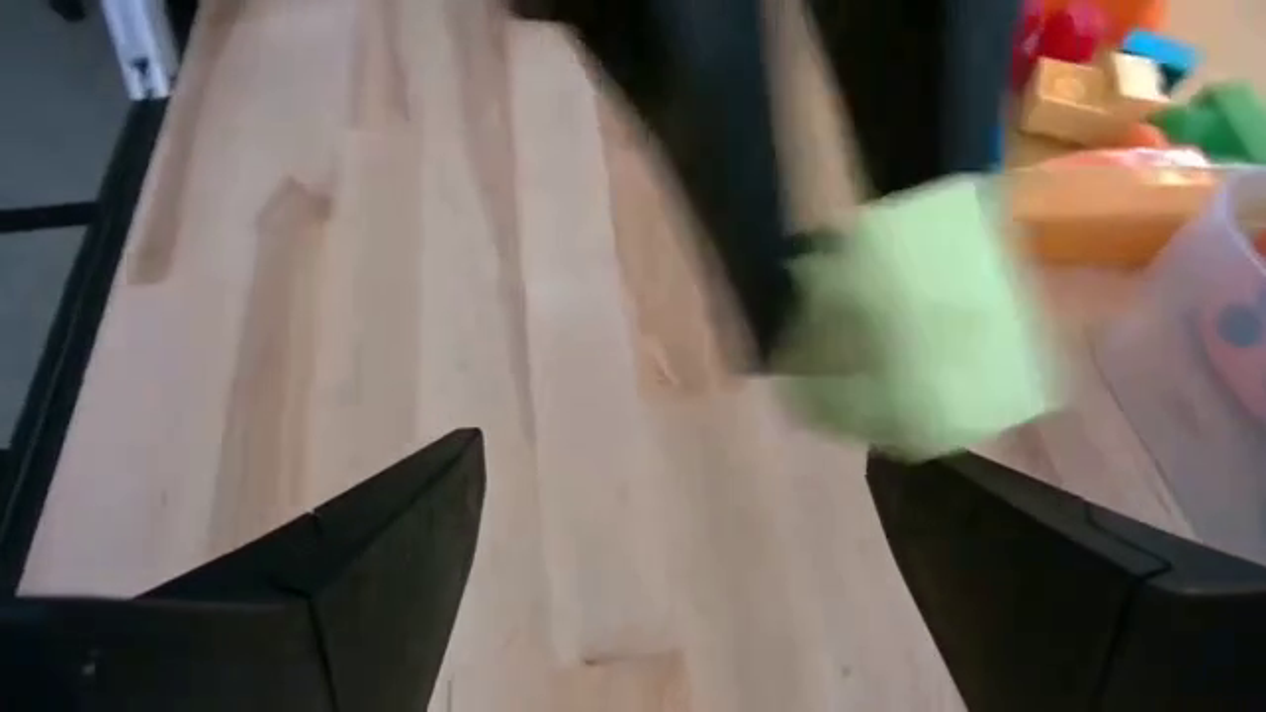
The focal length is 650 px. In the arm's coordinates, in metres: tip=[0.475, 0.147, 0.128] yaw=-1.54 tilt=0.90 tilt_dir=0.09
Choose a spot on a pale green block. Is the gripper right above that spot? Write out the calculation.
Pale green block: at (912, 362)
Going straight down, the gripper lands at: (690, 604)
Error right in the picture ≈ 0.024 m
Error up in the picture ≈ -0.005 m (measured parallel to the ground, though from here the point appears above the landing spot)
Picture right, in the arm's axes = (cos(yaw), sin(yaw)) = (cos(-1.54), sin(-1.54)) = (0.031, -1.000)
Picture up, in the arm's axes = (-sin(yaw), cos(yaw)) = (1.000, 0.031)
Move = error right * picture right + error up * picture up = 0.024 * (0.031, -1.000) + (-0.005) * (1.000, 0.031) = (-0.004, -0.024) m
Target = tip + move = (0.475, 0.147) + (-0.004, -0.024) = (0.471, 0.123) m
Distance to move = sqrt((-0.004)^2 + (-0.024)^2) = 0.024 m
Lined up (within 0.02 m)? 0.024 >= 0.02, so no
